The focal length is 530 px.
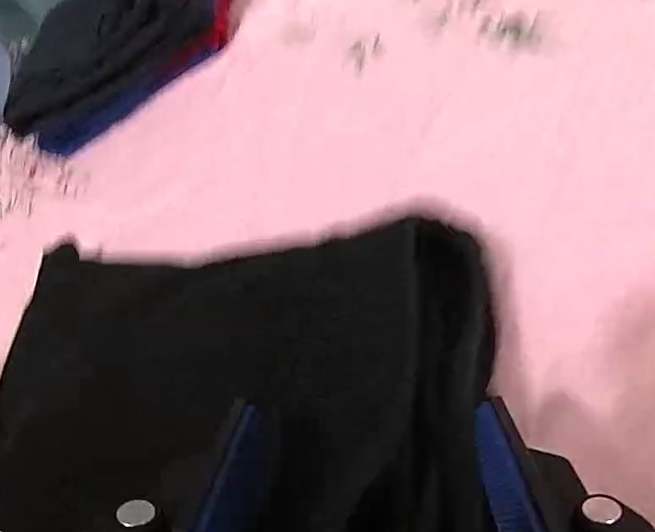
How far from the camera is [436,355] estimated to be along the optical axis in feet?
0.553

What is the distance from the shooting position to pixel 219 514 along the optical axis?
0.270ft

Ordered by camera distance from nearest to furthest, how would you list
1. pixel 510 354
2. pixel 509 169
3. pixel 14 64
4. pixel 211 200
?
pixel 510 354 < pixel 509 169 < pixel 211 200 < pixel 14 64

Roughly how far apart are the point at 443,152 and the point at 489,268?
77mm

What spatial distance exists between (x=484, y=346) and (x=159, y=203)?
25.2cm

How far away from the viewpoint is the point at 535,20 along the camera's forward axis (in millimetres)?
282

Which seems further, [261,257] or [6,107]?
[6,107]

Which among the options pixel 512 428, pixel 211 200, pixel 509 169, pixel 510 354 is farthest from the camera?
pixel 211 200

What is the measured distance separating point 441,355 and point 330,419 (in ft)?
0.138

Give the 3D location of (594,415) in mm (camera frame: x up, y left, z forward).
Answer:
(-47, -83, 145)

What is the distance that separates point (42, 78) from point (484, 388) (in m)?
0.440

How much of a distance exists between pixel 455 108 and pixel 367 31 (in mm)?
126

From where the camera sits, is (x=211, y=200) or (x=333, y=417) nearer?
(x=333, y=417)

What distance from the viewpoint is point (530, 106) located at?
0.793 ft

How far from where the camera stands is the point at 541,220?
20.0 centimetres

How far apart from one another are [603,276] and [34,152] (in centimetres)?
56.6

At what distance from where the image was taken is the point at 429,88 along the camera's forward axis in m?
0.285

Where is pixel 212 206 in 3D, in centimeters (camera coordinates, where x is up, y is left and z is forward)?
(3.6, 6.9, 31.2)

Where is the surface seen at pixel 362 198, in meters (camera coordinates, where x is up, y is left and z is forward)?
(0.033, -0.017, 0.256)

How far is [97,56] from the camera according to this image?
391mm

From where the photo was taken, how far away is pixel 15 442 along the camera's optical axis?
21.5cm

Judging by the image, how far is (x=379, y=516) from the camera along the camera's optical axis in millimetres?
141

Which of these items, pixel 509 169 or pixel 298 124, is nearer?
pixel 509 169
